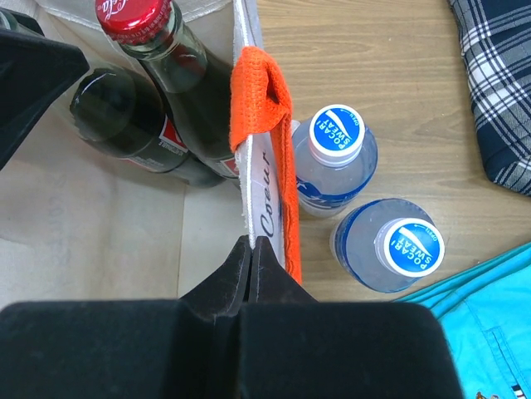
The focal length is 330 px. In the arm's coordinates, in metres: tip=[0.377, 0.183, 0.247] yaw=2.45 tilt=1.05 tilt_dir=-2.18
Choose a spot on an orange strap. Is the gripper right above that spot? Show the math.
Orange strap: pixel (260, 101)
Where the gripper would land: (294, 252)
Offset right in the picture ≈ 0.008 m, ignoring height (the point only appears left of the landing spot because of the viewpoint)
Offset up in the picture ≈ 0.056 m
Picture right, in the arm's axes = (cos(yaw), sin(yaw)) = (cos(2.45), sin(2.45)) = (-0.770, 0.638)
Picture up, in the arm's axes = (-sin(yaw), cos(yaw)) = (-0.638, -0.770)
Move = offset right * picture right + offset up * picture up = 0.008 * (-0.770, 0.638) + 0.056 * (-0.638, -0.770) = (-0.042, -0.038) m
Goal = tip + move = (0.377, 0.183) + (-0.042, -0.038) = (0.335, 0.145) m
Length of the move = sqrt((-0.042)^2 + (-0.038)^2) = 0.057 m
Lined up (within 0.02 m)? 0.057 >= 0.02, so no
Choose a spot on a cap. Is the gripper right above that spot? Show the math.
Cap: pixel (131, 21)
Where the gripper would land: (294, 252)
Offset right in the picture ≈ -0.033 m
Offset up in the picture ≈ 0.076 m
Picture right, in the arm's axes = (cos(yaw), sin(yaw)) = (cos(2.45), sin(2.45)) = (-0.770, 0.638)
Picture up, in the arm's axes = (-sin(yaw), cos(yaw)) = (-0.638, -0.770)
Move = offset right * picture right + offset up * picture up = -0.033 * (-0.770, 0.638) + 0.076 * (-0.638, -0.770) = (-0.023, -0.080) m
Goal = tip + move = (0.377, 0.183) + (-0.023, -0.080) = (0.354, 0.103) m
Length of the move = sqrt((-0.023)^2 + (-0.080)^2) = 0.083 m
Lined up (within 0.02 m)? 0.083 >= 0.02, so no
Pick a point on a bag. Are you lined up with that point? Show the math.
Bag: pixel (94, 228)
Where the gripper would land: (294, 252)
Offset right in the picture ≈ -0.148 m
Offset up in the picture ≈ 0.019 m
Picture right, in the arm's axes = (cos(yaw), sin(yaw)) = (cos(2.45), sin(2.45)) = (-0.770, 0.638)
Picture up, in the arm's axes = (-sin(yaw), cos(yaw)) = (-0.638, -0.770)
Move = offset right * picture right + offset up * picture up = -0.148 * (-0.770, 0.638) + 0.019 * (-0.638, -0.770) = (0.102, -0.109) m
Goal = tip + move = (0.377, 0.183) + (0.102, -0.109) = (0.479, 0.074) m
Length of the move = sqrt(0.102^2 + (-0.109)^2) = 0.149 m
Lined up (within 0.02 m)? 0.149 >= 0.02, so no
